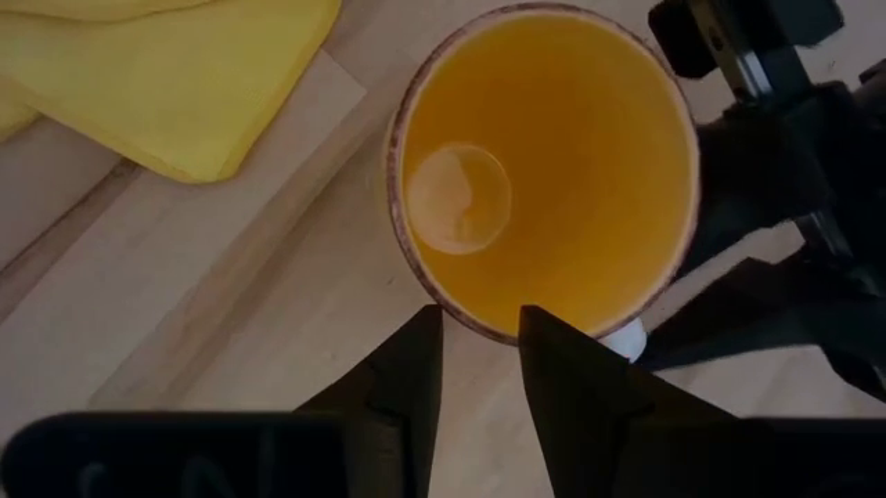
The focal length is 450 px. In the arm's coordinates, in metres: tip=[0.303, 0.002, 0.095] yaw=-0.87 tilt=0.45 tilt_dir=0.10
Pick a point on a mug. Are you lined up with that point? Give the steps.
Mug: at (543, 145)
Where the gripper would land: (486, 331)
Offset right in the image ≈ 0.035 m
Offset up in the image ≈ 0.057 m
Image right, in the arm's axes = (cos(yaw), sin(yaw)) = (cos(-0.87), sin(-0.87)) = (0.645, -0.764)
Image up, in the arm's axes = (-sin(yaw), cos(yaw)) = (0.764, 0.645)
Move = offset right × image right + offset up × image up = 0.035 × (0.645, -0.764) + 0.057 × (0.764, 0.645) = (0.066, 0.010) m
Target = tip + move = (0.303, 0.002) + (0.066, 0.010) = (0.369, 0.012) m
Length of the move = √(0.066² + 0.010²) = 0.067 m
Lined up (within 0.02 m)? 0.067 ≥ 0.02, so no
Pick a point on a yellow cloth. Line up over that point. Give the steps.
Yellow cloth: at (168, 82)
Where the gripper would land: (486, 331)
Offset right in the image ≈ -0.096 m
Offset up in the image ≈ 0.085 m
Image right, in the arm's axes = (cos(yaw), sin(yaw)) = (cos(-0.87), sin(-0.87)) = (0.645, -0.764)
Image up, in the arm's axes = (-sin(yaw), cos(yaw)) = (0.764, 0.645)
Move = offset right × image right + offset up × image up = -0.096 × (0.645, -0.764) + 0.085 × (0.764, 0.645) = (0.003, 0.128) m
Target = tip + move = (0.303, 0.002) + (0.003, 0.128) = (0.306, 0.130) m
Length of the move = √(0.003² + 0.128²) = 0.128 m
Already lined up (within 0.02 m)? 0.128 ≥ 0.02, so no
